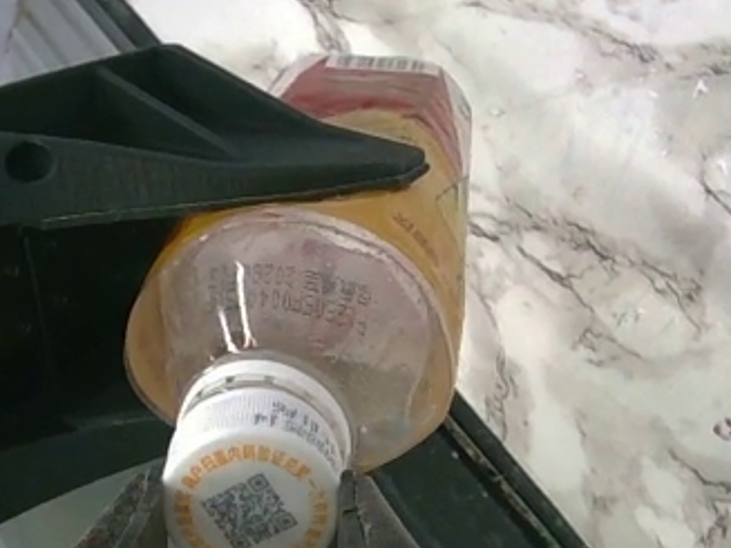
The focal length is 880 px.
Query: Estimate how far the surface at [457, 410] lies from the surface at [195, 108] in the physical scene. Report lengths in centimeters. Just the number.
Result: 26.5
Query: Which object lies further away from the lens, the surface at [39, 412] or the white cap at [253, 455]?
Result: surface at [39, 412]
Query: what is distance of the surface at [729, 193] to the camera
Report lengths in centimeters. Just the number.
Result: 34.7
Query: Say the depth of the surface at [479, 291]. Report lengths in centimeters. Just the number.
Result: 42.8
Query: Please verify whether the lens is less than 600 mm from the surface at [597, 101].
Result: yes
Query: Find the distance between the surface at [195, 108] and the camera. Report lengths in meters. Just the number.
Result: 0.215
